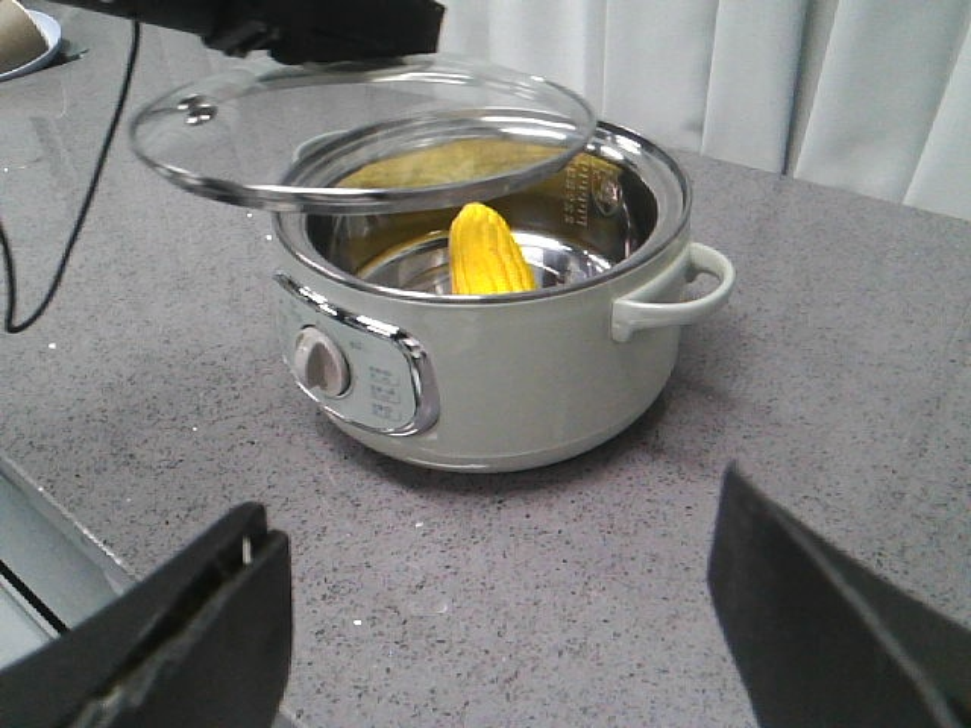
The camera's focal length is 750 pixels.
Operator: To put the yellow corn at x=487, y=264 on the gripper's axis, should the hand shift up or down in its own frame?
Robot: Down.
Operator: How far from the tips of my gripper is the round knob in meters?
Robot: Approximately 0.292 metres.
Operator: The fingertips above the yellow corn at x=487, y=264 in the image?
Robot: No.
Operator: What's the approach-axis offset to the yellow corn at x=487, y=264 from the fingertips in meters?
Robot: Approximately 0.333 metres.
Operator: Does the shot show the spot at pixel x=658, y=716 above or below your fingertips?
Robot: Below.
